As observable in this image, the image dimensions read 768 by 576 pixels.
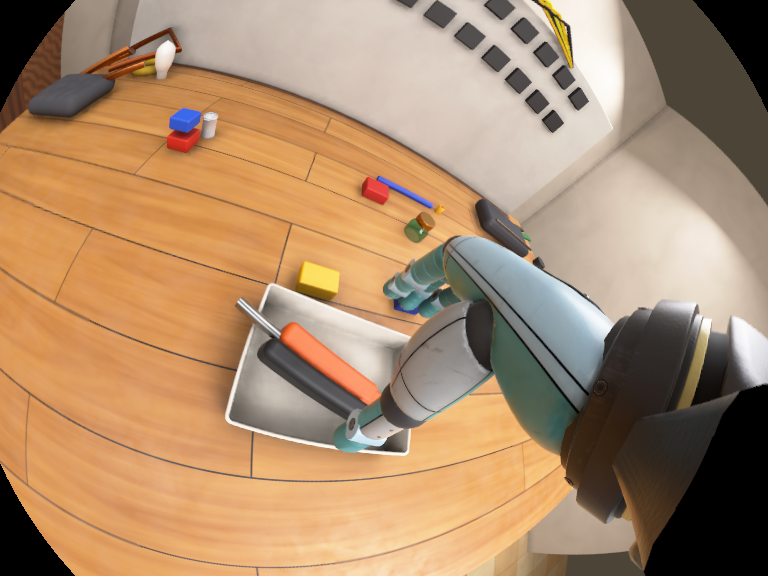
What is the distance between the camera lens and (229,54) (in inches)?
18.50

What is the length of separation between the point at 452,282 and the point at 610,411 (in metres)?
0.091

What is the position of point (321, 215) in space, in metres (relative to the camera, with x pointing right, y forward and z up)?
(-0.119, 0.461, 0.138)

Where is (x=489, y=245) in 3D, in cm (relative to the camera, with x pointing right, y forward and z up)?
(4.9, 10.9, 2.0)

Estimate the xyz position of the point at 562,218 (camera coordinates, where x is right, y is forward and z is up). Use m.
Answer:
(1.554, 1.780, 0.605)

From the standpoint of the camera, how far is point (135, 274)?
22.5cm

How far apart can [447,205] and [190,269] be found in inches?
29.10

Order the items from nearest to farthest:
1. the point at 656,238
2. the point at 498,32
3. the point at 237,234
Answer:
the point at 237,234 → the point at 498,32 → the point at 656,238

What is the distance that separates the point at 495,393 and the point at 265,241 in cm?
54.6

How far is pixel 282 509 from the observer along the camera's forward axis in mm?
203

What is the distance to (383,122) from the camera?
0.777m

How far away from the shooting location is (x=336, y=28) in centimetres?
46.9

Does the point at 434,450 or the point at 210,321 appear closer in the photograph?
the point at 210,321

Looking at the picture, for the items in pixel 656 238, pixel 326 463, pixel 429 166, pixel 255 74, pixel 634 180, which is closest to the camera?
pixel 326 463

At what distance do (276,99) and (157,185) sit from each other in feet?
1.686

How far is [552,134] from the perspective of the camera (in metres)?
0.746

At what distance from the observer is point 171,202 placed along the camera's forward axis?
29.4 cm

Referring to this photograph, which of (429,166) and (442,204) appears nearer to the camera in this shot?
(442,204)

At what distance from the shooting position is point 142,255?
0.786 feet

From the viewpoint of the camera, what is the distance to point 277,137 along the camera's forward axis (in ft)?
1.652

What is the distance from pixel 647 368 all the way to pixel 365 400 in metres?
0.294

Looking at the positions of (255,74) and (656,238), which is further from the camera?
(656,238)

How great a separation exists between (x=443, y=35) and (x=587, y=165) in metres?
1.907
